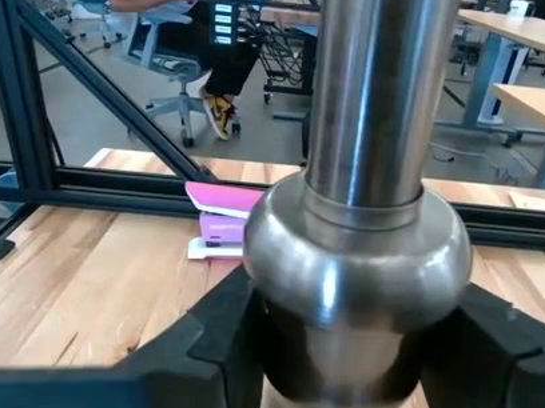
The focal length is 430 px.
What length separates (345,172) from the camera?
67 mm

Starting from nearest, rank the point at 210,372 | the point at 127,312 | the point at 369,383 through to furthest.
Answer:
the point at 210,372, the point at 369,383, the point at 127,312

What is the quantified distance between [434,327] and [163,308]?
1.144 feet

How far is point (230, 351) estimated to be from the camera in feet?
0.202

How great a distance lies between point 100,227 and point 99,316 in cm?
14.4

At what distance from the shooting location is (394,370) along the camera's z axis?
0.077 m

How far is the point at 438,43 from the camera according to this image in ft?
0.192

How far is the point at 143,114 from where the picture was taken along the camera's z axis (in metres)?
0.482

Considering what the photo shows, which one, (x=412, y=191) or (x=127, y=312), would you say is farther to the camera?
(x=127, y=312)

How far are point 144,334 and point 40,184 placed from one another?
0.265 meters

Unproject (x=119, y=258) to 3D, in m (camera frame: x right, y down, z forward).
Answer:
(-0.157, 0.056, 0.454)

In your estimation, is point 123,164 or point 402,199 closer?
point 402,199

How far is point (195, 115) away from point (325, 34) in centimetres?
275.8

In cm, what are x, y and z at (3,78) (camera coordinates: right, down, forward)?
(-28.0, -13.2, 46.3)

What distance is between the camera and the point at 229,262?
46.0cm

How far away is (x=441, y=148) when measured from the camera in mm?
2642

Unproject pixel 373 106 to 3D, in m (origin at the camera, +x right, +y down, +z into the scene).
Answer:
(0.015, -0.014, 0.062)

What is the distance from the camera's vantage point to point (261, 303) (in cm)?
8.1

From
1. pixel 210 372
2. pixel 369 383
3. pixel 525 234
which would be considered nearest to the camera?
pixel 210 372

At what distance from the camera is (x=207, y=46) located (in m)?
2.098

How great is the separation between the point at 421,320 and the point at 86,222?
499mm
